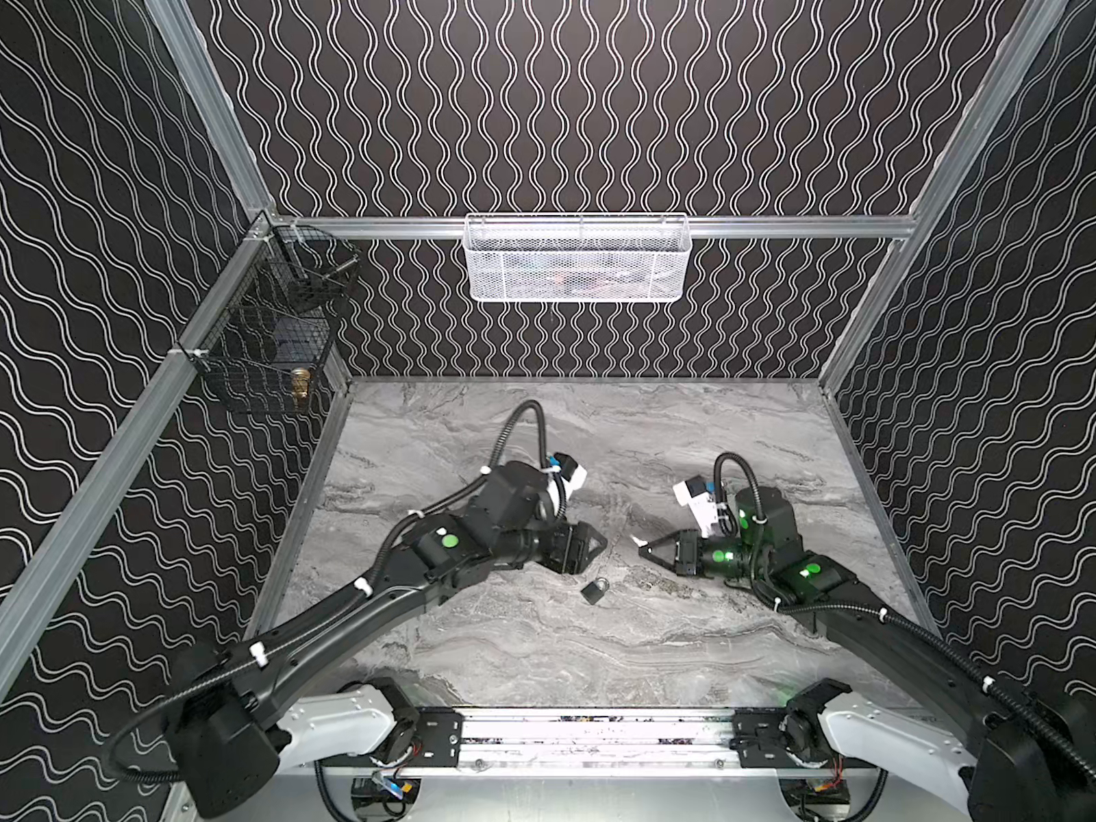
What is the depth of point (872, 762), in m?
0.589
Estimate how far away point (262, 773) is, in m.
0.439
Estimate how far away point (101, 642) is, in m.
0.609
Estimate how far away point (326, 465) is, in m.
1.087
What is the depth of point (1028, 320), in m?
0.716
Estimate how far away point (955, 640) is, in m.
0.869
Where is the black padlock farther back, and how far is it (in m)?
(593, 592), 0.895 m
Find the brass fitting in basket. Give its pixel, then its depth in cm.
(300, 375), 82.6 cm
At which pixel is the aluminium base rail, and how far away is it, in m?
(492, 741), 0.769 m
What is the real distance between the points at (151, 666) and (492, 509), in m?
0.542
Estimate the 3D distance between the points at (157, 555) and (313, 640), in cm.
41.8
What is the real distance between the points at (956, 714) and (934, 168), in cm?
87.4
